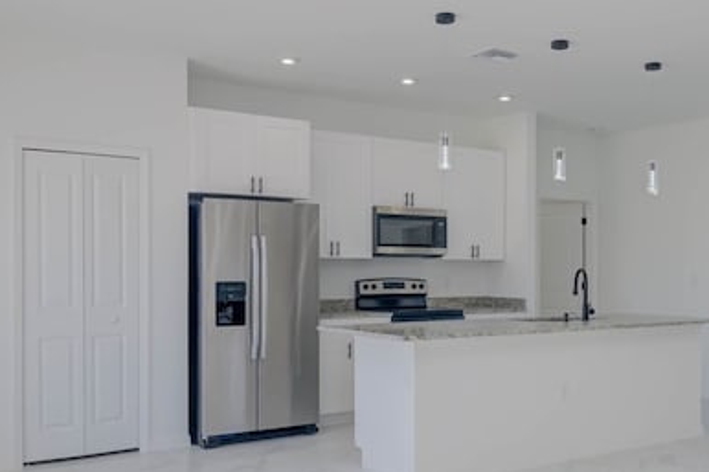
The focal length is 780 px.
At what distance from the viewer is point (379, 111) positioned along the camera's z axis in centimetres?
718

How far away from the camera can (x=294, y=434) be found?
586cm

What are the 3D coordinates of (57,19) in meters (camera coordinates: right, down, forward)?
(-1.73, -1.27, 4.84)

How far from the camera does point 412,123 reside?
24.1 ft

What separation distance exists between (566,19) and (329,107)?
2.81 metres

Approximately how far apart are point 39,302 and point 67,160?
36.5 inches

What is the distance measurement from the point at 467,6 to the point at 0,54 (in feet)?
9.54

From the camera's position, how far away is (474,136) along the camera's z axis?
7660 millimetres

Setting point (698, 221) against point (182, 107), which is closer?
point (182, 107)

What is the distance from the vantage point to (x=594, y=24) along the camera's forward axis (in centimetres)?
460

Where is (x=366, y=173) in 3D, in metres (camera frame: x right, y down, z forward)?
(0.11, -0.53, 6.69)

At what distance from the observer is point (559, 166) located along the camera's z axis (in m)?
4.83

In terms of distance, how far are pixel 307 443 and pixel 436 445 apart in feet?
4.64

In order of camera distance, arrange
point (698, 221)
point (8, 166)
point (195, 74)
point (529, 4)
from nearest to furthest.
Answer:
1. point (529, 4)
2. point (8, 166)
3. point (195, 74)
4. point (698, 221)

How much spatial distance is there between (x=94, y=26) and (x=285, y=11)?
123cm

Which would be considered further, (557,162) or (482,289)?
(482,289)

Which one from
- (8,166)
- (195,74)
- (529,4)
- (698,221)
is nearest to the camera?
(529,4)

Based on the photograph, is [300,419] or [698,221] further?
[698,221]

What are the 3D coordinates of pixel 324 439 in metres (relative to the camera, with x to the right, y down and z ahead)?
(-0.21, 1.48, 5.69)

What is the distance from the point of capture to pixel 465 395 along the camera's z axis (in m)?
4.59

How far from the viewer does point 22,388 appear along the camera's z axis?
202 inches

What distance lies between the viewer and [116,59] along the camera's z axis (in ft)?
17.9

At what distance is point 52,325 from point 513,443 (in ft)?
9.95
